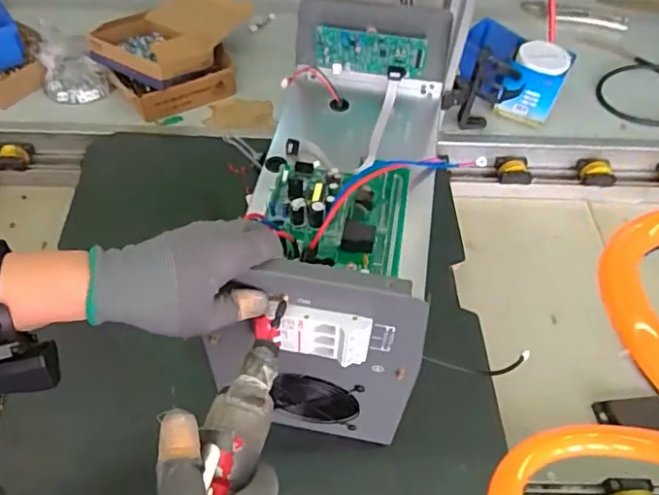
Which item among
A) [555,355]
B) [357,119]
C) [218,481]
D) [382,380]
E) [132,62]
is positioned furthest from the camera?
[132,62]

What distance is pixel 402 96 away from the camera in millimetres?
763

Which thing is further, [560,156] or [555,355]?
[560,156]

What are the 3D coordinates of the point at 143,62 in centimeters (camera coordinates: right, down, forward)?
(-31.8, -31.4, 93.5)

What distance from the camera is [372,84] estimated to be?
762 millimetres

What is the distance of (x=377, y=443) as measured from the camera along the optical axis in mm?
630

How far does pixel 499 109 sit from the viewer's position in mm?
1027

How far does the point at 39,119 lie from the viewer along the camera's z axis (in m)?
0.988

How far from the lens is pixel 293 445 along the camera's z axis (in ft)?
2.103

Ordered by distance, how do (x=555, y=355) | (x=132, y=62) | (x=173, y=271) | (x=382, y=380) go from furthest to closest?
1. (x=132, y=62)
2. (x=555, y=355)
3. (x=382, y=380)
4. (x=173, y=271)

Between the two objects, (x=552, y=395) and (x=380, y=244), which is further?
(x=552, y=395)

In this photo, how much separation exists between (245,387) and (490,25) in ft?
3.294

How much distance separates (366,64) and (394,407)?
437 mm

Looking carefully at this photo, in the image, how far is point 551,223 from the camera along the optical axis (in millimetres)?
988

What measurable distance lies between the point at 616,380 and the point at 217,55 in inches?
34.16

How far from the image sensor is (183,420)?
1.056 feet

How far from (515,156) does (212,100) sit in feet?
1.842

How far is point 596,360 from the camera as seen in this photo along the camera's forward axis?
2.731ft

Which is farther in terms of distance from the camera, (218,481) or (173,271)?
(173,271)

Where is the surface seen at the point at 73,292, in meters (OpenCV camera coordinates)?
(-0.167, 0.029, 0.349)

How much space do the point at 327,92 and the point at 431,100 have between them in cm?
14.2

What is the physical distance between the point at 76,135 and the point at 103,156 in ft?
0.236

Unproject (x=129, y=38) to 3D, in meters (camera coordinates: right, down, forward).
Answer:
(-0.372, -0.387, 1.021)
